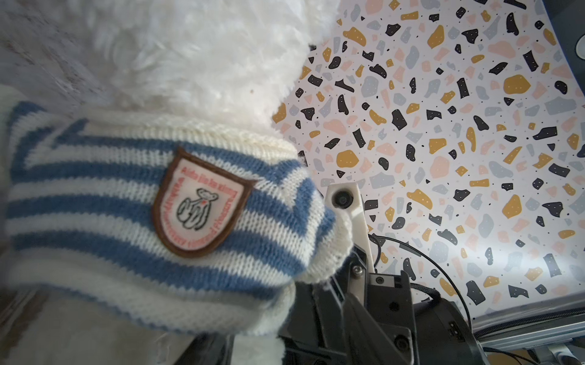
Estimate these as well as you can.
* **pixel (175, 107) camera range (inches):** 3.3
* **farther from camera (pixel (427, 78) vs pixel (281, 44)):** pixel (427, 78)
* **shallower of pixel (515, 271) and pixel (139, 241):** pixel (139, 241)
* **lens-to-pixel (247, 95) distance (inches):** 3.8
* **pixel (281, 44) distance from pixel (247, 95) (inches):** 1.0
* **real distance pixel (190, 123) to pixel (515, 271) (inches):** 33.4
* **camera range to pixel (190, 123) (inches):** 3.1
